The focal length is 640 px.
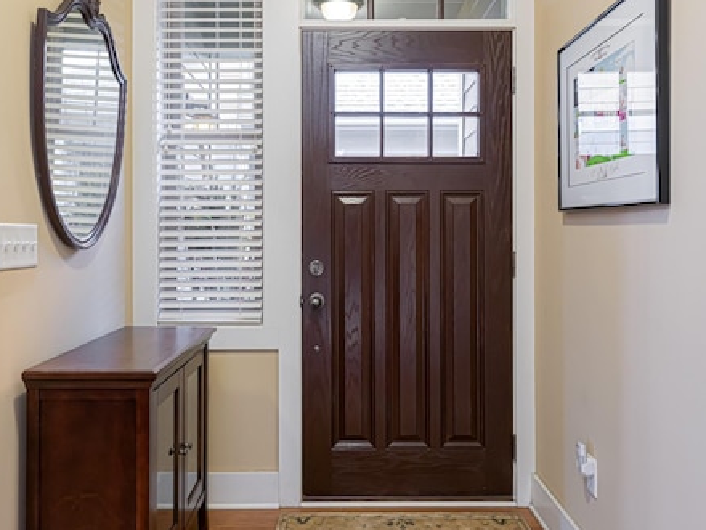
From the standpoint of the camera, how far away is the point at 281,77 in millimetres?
2906

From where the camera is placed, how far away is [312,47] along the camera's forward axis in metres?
2.91

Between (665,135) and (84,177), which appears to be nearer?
(665,135)

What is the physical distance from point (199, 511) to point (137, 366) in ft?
3.64

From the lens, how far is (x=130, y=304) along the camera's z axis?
9.33 ft

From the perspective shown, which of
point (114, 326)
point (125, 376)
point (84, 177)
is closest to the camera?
point (125, 376)

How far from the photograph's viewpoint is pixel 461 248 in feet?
9.62

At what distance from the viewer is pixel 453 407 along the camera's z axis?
2.94 m

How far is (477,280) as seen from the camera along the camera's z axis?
2.94m

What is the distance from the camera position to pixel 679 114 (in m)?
1.67

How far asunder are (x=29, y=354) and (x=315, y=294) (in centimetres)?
135

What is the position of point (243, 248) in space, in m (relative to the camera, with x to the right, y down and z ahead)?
(-0.51, -0.08, 2.92)

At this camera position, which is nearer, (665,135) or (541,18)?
(665,135)

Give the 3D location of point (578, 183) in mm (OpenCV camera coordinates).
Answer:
(786, -282, 2307)

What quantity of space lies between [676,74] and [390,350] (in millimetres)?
1639

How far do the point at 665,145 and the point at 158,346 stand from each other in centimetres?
166

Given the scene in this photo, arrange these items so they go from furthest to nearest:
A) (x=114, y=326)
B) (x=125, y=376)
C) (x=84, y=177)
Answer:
(x=114, y=326)
(x=84, y=177)
(x=125, y=376)

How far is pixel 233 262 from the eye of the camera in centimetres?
292

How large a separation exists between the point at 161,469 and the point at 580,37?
78.8 inches

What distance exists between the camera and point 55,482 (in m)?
1.71

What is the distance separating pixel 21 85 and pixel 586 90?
1776 mm

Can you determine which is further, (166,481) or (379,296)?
(379,296)

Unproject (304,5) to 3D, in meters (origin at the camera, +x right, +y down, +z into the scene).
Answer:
(-0.23, -1.18, 2.95)
